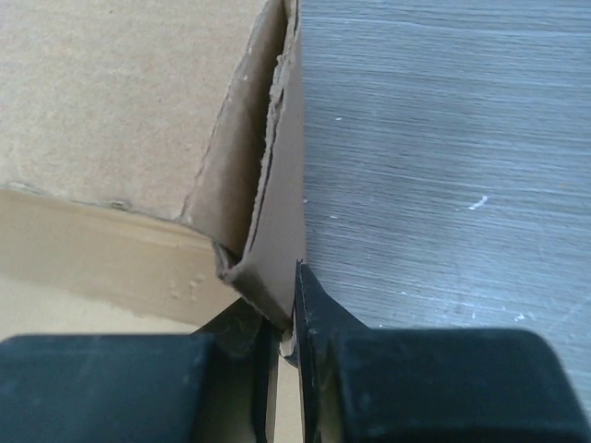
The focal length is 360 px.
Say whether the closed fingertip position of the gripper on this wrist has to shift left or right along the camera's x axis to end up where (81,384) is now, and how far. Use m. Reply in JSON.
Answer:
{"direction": "left", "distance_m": 0.017}

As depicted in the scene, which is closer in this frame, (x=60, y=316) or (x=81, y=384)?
(x=81, y=384)

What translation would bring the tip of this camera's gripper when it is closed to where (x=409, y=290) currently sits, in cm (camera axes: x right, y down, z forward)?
(7.6, 2.2, 7.7)

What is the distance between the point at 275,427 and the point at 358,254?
0.413ft

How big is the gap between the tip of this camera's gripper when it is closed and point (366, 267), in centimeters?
9.6

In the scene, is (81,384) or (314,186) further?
(314,186)

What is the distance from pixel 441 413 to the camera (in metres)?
0.030

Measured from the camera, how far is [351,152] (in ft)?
0.770

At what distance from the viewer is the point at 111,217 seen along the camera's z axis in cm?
26.2

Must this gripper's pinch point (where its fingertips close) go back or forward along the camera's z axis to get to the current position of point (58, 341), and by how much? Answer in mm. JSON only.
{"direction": "back", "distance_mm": 114}

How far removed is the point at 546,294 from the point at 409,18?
0.191m

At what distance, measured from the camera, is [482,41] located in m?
0.224

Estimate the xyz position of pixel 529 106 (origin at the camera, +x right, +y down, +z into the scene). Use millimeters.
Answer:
(145, -72, 218)

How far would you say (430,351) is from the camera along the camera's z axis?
34 millimetres

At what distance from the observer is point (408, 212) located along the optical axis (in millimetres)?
228

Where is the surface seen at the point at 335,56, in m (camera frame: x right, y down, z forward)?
(0.030, -0.112, 0.239)

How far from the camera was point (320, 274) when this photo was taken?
236 millimetres

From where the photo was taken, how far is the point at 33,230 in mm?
273

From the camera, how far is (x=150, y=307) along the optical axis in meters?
0.254

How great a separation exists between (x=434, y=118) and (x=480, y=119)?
0.090 feet

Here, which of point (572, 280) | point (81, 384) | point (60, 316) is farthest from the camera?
point (60, 316)

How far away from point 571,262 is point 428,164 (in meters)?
0.100

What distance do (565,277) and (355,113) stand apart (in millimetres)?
160

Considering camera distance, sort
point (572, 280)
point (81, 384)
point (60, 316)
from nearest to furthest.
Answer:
1. point (81, 384)
2. point (572, 280)
3. point (60, 316)

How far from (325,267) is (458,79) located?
0.475 ft

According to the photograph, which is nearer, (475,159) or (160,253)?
(475,159)

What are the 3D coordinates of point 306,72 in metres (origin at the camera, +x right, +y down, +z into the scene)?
(0.010, -0.102, 0.241)
